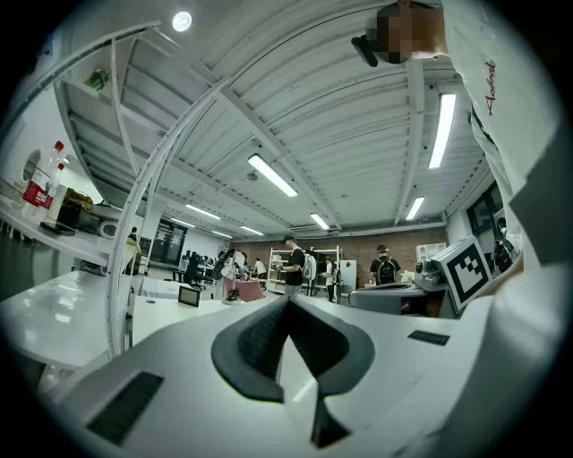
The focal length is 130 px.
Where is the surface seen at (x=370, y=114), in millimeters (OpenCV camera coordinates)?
(1065, -1413, 1217)

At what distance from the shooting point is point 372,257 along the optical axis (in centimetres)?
424.2

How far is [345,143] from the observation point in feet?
5.734

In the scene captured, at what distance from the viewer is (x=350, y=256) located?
4.645 m

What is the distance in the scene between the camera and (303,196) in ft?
10.951

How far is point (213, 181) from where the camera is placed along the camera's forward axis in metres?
2.898

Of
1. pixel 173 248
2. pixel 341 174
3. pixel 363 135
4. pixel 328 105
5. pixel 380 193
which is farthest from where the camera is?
pixel 173 248

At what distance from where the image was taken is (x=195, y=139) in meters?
1.798

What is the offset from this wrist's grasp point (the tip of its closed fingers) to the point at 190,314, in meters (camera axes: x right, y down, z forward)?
(-0.518, 0.420, 0.450)

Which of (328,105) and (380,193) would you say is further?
(380,193)

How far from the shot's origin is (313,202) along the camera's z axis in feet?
11.713

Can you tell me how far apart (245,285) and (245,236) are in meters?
4.061

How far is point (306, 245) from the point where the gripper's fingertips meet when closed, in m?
5.609

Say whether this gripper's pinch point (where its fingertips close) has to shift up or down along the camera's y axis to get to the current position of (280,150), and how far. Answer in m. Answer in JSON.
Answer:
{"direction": "up", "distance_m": 1.197}

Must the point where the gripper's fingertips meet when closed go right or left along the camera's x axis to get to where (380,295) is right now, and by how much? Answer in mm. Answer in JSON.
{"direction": "right", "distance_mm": 113}

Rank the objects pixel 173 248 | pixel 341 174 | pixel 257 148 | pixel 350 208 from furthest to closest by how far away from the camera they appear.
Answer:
pixel 173 248, pixel 350 208, pixel 341 174, pixel 257 148

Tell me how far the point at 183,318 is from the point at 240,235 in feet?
17.550

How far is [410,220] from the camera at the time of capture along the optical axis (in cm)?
368.1

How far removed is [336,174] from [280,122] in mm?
1444

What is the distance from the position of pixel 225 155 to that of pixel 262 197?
5.168 feet

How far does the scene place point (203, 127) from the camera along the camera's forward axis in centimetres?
160.3

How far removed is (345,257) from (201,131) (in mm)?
5400

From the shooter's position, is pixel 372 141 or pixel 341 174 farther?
pixel 341 174

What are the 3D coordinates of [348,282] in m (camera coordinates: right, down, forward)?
(2.050, 1.790, 3.917)

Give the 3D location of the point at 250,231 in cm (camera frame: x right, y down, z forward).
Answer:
(-142.8, 18.4, 542.9)

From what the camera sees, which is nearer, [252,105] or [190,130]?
[252,105]

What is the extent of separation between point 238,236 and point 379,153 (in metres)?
5.514
